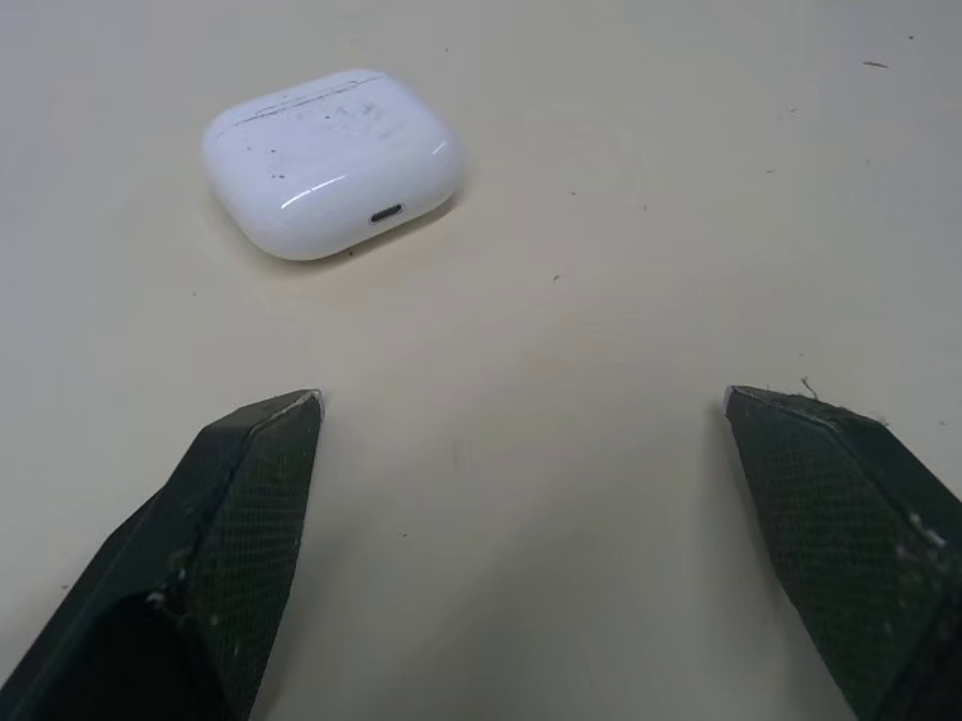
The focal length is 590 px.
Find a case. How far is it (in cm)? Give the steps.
Location: (332, 159)
Edge pixels: (219, 201), (446, 126)
Apparent span = √((446 - 219)² + (201 - 126)²) = 239 px
Physical span ≈ 5.0 cm
Depth = focal length × physical span / apparent span = 590 × 5.0 / 239 = 12.3 cm
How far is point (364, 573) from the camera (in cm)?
9.1
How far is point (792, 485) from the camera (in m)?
0.080
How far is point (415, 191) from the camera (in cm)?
12.3
